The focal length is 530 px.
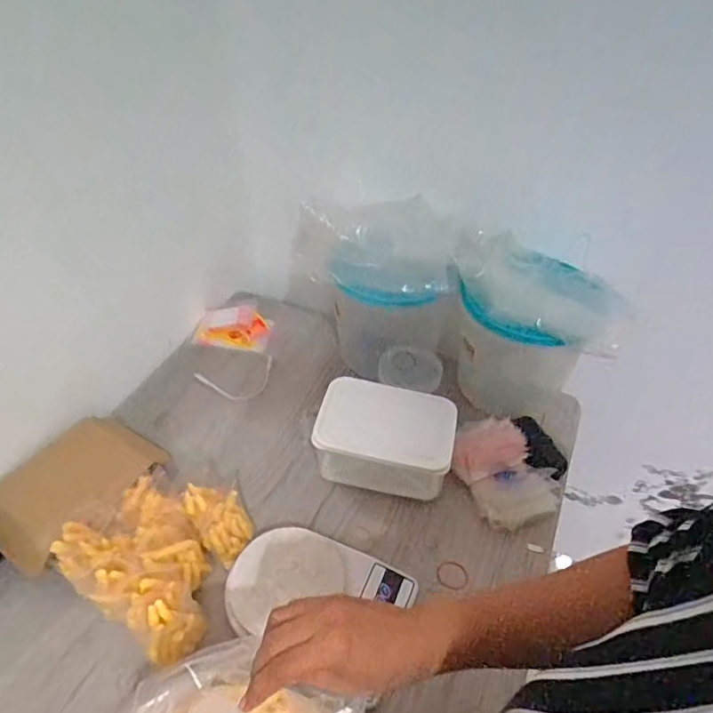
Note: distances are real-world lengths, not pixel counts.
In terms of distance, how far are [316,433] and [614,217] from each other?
0.580 meters

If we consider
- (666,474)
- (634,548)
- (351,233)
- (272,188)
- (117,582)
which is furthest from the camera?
(666,474)

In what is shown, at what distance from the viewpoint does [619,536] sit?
4.066 ft

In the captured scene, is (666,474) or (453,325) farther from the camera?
(666,474)

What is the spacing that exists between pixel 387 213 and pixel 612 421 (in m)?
0.583

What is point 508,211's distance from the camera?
86.2 cm

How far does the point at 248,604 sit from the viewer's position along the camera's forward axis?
62.0 cm

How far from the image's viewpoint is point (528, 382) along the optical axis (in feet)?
2.980

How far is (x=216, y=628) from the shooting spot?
0.632 metres

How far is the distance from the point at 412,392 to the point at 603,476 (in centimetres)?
61.3

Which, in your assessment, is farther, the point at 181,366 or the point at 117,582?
the point at 181,366

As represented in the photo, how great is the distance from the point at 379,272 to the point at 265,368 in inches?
10.76

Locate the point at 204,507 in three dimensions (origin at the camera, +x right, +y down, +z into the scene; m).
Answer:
(-0.193, 0.191, 0.673)

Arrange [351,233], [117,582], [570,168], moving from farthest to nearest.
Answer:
[351,233] → [570,168] → [117,582]

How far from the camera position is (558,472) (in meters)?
0.783

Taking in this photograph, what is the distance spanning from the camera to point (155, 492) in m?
0.670

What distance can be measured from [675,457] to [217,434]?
2.857 feet

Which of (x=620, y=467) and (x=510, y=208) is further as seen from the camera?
(x=620, y=467)

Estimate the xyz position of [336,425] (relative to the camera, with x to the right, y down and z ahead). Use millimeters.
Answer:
(-27, 94, 722)

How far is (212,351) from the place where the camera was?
94.0cm

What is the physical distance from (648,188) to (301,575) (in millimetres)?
667

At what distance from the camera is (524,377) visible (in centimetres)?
90.1

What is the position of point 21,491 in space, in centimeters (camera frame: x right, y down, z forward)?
(-44.9, 18.1, 71.3)
